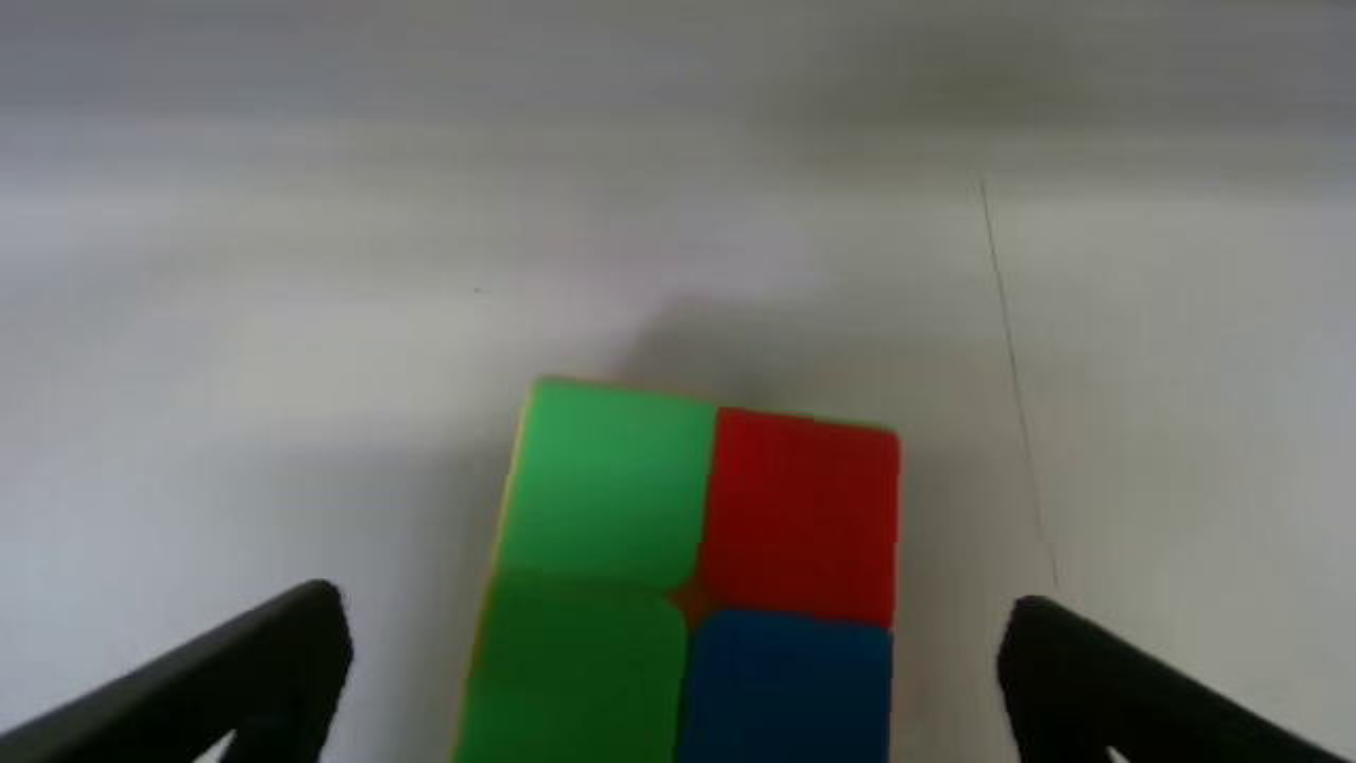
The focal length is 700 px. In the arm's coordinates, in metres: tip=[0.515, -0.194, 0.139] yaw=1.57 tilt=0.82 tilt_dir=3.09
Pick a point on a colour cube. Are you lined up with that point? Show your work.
Colour cube: pixel (689, 573)
Spot straight below the gripper: (676, 601)
Gap right in the image ~ 0.001 m
Gap up in the image ~ 0.004 m
Image right, in the arm's axes = (cos(yaw), sin(yaw)) = (cos(1.57), sin(1.57)) = (0.001, 1.000)
Image up, in the arm's axes = (-sin(yaw), cos(yaw)) = (-1.000, 0.001)
Move = gap right * image right + gap up * image up = 0.001 * (0.001, 1.000) + 0.004 * (-1.000, 0.001) = (-0.004, 0.001) m
New position = tip + move = (0.515, -0.194) + (-0.004, 0.001) = (0.511, -0.193) m
Length of the move = sqrt((-0.004)**2 + 0.001**2) = 0.004 m
Lined up (within 0.02 m)? 0.004 < 0.02, so yes
